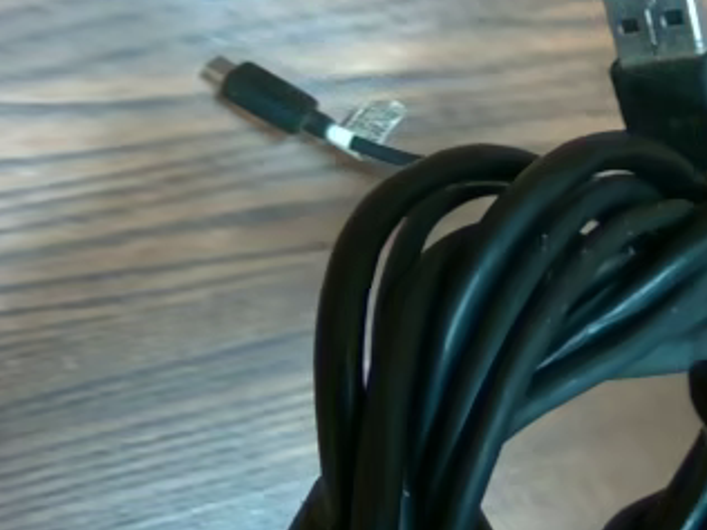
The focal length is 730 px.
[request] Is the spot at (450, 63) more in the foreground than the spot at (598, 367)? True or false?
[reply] False
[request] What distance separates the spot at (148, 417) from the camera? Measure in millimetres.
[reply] 192
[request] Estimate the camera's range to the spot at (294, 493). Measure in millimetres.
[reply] 204
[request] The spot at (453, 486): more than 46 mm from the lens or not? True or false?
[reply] True
